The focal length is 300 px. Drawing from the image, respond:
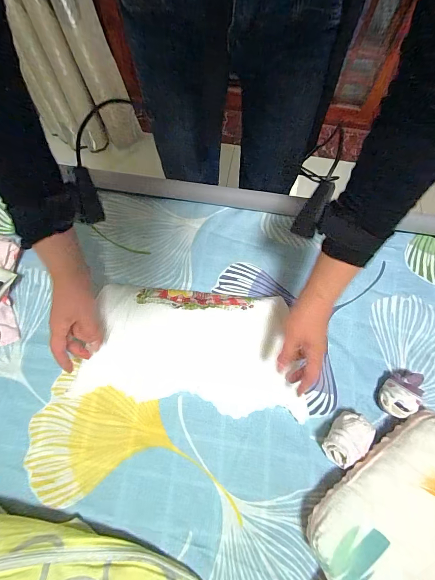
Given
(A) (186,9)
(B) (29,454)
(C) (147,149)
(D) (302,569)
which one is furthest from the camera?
(C) (147,149)

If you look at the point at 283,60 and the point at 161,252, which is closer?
the point at 283,60

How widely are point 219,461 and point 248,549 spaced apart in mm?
116

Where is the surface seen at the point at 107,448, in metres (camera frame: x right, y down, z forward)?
(-0.165, 0.237, 0.454)

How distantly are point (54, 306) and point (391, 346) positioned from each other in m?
0.512

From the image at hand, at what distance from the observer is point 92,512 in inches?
16.66

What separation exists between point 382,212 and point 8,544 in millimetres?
583

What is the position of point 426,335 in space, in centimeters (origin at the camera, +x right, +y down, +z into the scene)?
(34.1, 7.5, 49.5)

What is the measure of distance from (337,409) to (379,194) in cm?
32.0

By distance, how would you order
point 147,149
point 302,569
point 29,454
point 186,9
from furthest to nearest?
point 147,149 > point 29,454 > point 302,569 > point 186,9

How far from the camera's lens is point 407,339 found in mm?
498

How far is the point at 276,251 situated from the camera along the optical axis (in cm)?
54.7

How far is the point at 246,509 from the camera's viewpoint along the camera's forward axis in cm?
43.2

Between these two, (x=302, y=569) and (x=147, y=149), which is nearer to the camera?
(x=302, y=569)

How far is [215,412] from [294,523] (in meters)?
0.182

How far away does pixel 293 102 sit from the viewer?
47.8 centimetres

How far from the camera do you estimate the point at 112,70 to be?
0.978m

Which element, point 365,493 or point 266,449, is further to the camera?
point 266,449

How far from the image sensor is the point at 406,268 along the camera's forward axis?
1.742 feet

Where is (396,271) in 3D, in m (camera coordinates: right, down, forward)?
(0.312, -0.032, 0.530)

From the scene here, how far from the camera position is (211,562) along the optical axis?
0.412 metres

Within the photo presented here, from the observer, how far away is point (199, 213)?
0.580 m

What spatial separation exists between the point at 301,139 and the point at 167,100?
0.234m
